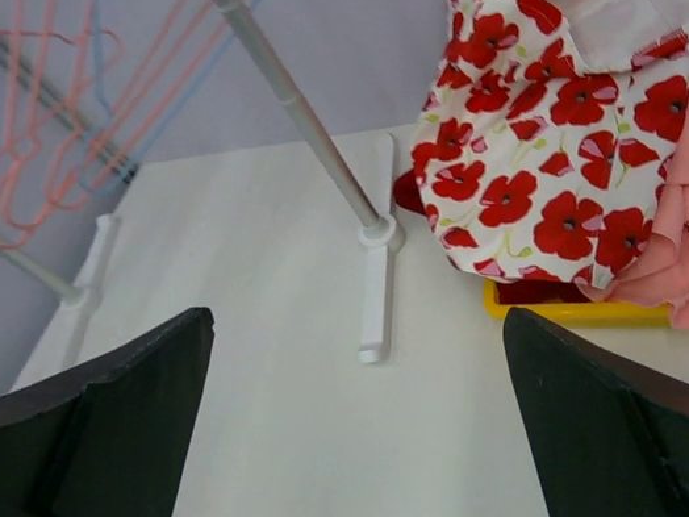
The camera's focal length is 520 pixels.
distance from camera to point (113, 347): 79.3 cm
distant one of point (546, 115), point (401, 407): point (401, 407)
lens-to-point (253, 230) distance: 82.0 cm
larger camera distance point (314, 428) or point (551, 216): point (314, 428)
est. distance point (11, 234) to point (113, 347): 28.5 cm
